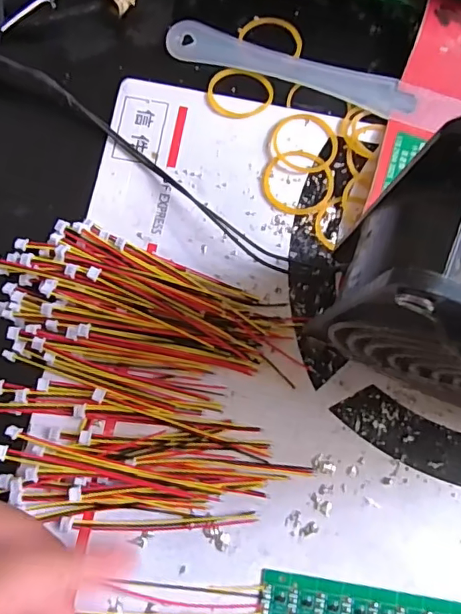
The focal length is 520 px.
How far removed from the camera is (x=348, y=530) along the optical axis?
0.664ft

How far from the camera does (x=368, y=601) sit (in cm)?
19.7

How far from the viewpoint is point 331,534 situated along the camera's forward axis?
0.202 m

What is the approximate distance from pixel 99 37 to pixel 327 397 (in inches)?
7.82

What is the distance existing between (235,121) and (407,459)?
0.535 feet

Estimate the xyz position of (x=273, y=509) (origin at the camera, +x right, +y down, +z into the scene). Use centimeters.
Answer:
(1.6, 7.8, 20.2)

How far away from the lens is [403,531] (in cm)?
20.4

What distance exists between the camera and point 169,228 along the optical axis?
0.226 m

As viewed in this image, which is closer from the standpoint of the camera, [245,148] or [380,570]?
[380,570]

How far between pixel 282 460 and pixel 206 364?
0.157 ft

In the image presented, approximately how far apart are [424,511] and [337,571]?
0.041 meters

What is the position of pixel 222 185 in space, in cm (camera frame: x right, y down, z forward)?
(-0.4, -5.4, 22.8)

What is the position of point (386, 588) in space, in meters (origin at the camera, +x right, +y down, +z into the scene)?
(0.059, 0.106, 0.198)

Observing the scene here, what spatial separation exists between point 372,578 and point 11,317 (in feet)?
0.564

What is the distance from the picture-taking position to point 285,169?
0.755ft

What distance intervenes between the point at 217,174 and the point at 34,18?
113mm

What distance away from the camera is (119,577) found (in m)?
0.193

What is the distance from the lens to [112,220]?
223mm

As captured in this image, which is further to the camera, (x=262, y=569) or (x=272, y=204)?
(x=272, y=204)

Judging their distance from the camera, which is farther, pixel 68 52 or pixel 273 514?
pixel 68 52

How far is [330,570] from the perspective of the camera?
0.199 m
